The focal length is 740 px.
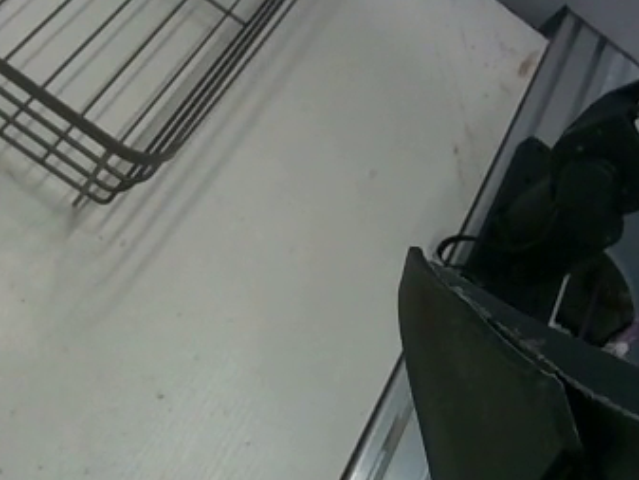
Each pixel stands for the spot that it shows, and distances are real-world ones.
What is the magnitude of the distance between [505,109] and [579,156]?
191 mm

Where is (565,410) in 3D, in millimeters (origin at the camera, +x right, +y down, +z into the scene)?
(28, 19, 91)

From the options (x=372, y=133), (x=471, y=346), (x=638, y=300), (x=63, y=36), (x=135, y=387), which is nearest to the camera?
(x=471, y=346)

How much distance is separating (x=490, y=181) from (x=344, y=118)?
0.433ft

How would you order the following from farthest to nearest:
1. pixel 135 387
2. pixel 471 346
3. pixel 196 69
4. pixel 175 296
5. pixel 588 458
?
pixel 196 69, pixel 175 296, pixel 135 387, pixel 471 346, pixel 588 458

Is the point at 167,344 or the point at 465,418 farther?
the point at 167,344

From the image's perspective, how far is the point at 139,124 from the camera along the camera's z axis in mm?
483

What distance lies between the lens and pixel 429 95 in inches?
24.72

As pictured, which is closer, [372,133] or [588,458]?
[588,458]

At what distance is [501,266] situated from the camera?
0.560 metres

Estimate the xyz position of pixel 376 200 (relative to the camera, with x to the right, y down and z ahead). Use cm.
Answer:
(4.0, -3.0, 55.3)

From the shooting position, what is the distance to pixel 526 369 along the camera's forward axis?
0.100 meters

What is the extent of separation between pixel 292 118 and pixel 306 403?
0.210 m

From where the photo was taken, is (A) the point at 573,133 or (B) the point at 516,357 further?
(A) the point at 573,133

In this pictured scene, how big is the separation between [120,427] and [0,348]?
3.08 inches

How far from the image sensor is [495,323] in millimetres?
112

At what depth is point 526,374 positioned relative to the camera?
0.327ft

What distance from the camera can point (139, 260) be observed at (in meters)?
0.446

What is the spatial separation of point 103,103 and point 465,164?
294 millimetres

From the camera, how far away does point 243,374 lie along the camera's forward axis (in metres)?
0.448

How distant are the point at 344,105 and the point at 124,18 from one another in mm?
181

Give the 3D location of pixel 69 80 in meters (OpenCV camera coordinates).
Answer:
(-0.167, -0.106, 0.472)

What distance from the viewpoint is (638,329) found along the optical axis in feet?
1.981
